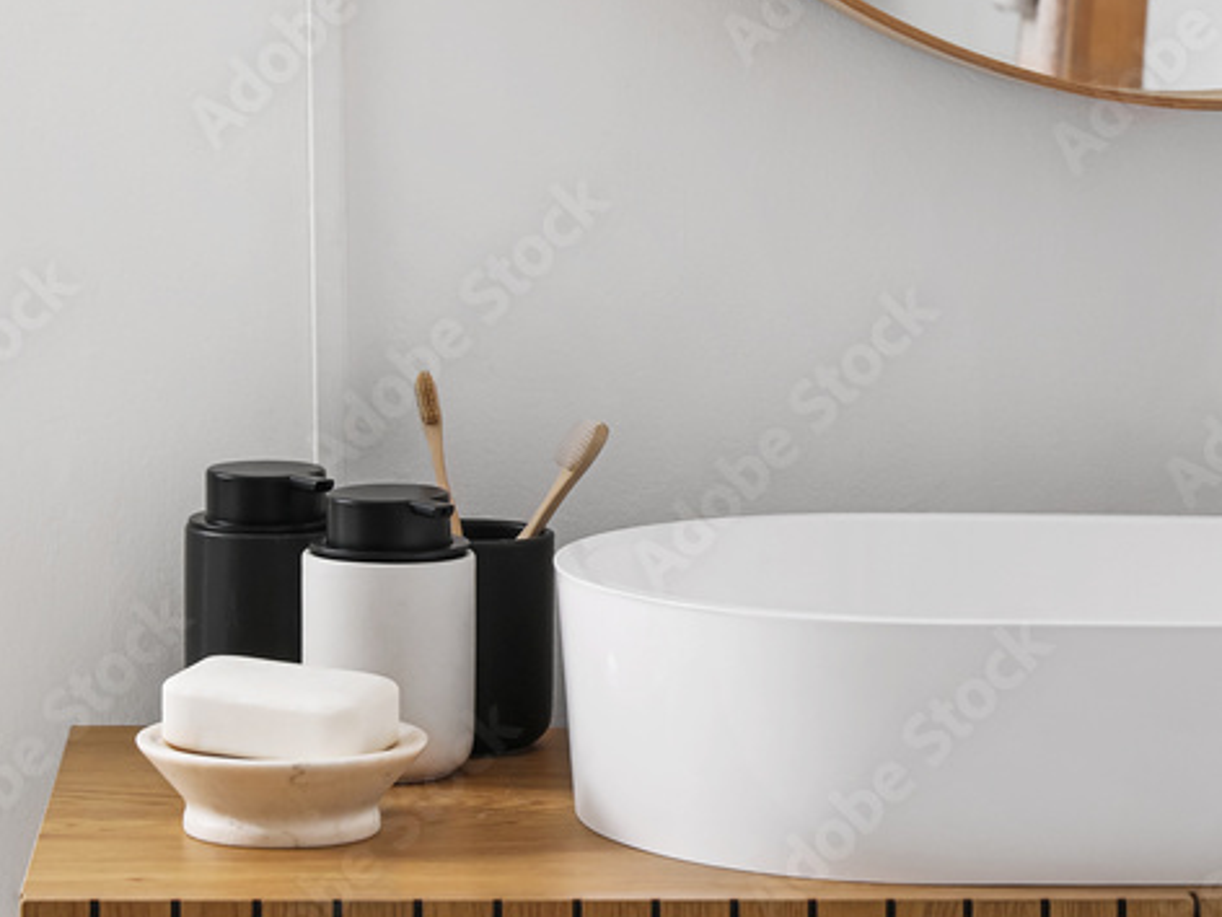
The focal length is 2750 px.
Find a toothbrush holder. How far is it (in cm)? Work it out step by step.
Position in the image: (513, 633)
Opposite edges: (513, 519), (513, 752)
Apparent size = 752 - 519 = 233 px
True size ≈ 11.8 cm
Distance = focal length × true size / apparent size = 2750 × 11.8 / 233 = 139.3 cm
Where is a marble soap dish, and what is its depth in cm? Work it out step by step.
Position in the image: (280, 793)
Opposite edges: (177, 791), (394, 783)
Apparent size = √((394 - 177)² + (791 - 783)²) = 217 px
True size ≈ 9.5 cm
Distance = focal length × true size / apparent size = 2750 × 9.5 / 217 = 120.4 cm
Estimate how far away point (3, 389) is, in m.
1.46
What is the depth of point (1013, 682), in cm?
114.8
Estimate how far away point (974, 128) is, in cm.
152.4
